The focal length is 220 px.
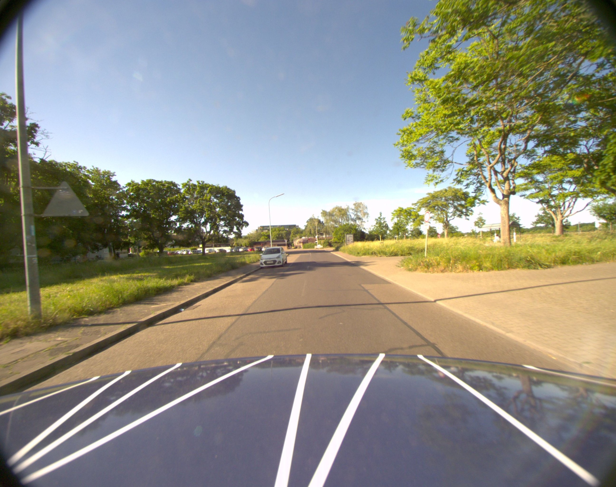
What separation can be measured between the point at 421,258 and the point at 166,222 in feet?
152

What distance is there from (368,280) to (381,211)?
57.3 feet

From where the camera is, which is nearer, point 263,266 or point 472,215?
point 263,266

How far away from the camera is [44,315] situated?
192 inches

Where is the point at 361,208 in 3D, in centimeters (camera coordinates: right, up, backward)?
(1593, 1139, -6558)

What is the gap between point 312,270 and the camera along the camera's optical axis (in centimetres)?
1324

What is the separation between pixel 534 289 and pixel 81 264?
77.7ft

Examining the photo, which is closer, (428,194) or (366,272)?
(366,272)

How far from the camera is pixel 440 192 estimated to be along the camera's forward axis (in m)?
46.9

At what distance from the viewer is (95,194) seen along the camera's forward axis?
3025 centimetres

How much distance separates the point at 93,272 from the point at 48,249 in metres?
15.9

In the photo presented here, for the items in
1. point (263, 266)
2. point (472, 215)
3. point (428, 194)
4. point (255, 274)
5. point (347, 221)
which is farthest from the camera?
point (347, 221)

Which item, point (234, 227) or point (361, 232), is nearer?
point (234, 227)

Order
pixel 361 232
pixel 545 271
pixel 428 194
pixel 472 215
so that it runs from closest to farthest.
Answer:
pixel 545 271 → pixel 472 215 → pixel 428 194 → pixel 361 232

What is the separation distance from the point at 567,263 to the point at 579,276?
2660mm

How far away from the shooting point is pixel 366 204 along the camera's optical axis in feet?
213

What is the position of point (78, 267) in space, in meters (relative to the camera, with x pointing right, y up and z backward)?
(-13.72, -1.26, -12.87)

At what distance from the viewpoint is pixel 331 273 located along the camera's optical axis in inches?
468

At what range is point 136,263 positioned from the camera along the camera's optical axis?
1710cm

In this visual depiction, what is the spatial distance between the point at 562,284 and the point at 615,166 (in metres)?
4.13

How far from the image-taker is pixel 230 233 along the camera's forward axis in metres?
38.3

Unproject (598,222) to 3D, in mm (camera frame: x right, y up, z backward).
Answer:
(75212, 6118, -56250)

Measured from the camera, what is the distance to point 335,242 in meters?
66.2
